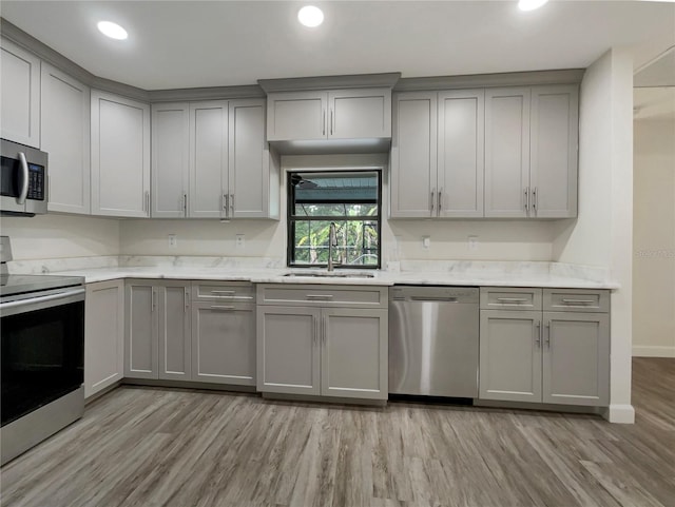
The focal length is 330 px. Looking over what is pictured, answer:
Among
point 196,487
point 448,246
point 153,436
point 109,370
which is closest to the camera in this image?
point 196,487

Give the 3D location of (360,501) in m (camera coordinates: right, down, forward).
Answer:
(0.11, 1.16, 1.53)

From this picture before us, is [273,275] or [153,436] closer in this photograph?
[153,436]

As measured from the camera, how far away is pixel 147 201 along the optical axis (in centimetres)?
301

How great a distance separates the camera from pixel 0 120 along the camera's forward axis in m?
2.04

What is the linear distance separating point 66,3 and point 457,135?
106 inches

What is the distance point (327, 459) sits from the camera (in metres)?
1.83

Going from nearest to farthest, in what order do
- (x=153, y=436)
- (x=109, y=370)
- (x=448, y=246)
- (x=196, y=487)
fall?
(x=196, y=487)
(x=153, y=436)
(x=109, y=370)
(x=448, y=246)

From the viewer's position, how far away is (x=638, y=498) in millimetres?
1559

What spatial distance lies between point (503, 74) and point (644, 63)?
980mm

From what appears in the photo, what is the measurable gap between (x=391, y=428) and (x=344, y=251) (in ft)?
5.24

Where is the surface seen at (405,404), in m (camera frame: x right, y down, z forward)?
(0.51, 1.12, 2.45)

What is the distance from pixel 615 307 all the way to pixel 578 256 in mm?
477

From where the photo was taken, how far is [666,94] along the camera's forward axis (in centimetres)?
291

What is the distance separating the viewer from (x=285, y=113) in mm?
2734

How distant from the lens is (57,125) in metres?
2.42

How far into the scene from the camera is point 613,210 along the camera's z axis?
2209mm

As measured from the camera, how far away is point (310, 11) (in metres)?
1.90

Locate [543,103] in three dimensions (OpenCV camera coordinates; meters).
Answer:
(1.63, -1.19, 2.60)

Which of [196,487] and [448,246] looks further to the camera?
[448,246]

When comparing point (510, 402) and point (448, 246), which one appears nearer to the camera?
point (510, 402)

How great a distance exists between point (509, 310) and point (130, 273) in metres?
2.95

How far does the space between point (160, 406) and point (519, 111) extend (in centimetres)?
356
